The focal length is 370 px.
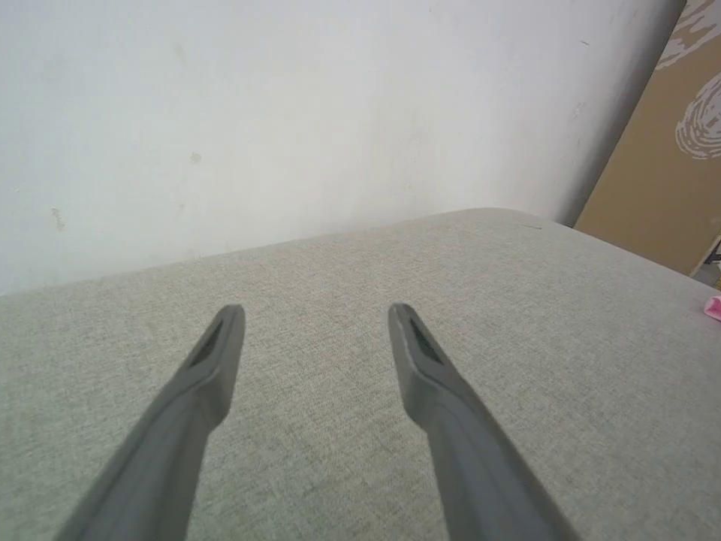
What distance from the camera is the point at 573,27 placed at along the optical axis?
610 millimetres

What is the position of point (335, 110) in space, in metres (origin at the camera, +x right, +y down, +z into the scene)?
(-0.030, -0.182, 0.419)

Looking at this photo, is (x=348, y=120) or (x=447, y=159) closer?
(x=348, y=120)

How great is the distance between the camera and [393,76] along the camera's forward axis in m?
0.443

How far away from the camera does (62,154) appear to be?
0.278m

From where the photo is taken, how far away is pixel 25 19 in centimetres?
22.2

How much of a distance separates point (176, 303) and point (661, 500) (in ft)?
0.807

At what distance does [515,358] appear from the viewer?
209 millimetres

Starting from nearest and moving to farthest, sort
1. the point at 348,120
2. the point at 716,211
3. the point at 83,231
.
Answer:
the point at 83,231, the point at 348,120, the point at 716,211

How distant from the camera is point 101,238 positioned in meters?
0.330

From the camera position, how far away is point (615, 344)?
9.37 inches

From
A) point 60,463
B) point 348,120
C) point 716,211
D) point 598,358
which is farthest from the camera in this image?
point 716,211

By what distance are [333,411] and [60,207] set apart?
1.003 feet

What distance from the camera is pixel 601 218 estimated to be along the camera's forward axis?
87.1cm

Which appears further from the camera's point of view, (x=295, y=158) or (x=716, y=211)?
(x=716, y=211)

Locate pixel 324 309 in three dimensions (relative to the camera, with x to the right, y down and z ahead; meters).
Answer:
(-0.022, 0.024, 0.224)

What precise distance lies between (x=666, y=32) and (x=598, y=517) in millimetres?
1106

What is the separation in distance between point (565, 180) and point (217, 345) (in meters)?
0.973

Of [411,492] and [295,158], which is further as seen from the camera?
[295,158]

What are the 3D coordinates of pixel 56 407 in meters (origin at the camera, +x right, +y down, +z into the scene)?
(-0.123, 0.056, 0.138)

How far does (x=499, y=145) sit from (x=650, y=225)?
407mm

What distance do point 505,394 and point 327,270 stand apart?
0.466 feet

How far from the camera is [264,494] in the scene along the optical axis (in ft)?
0.402
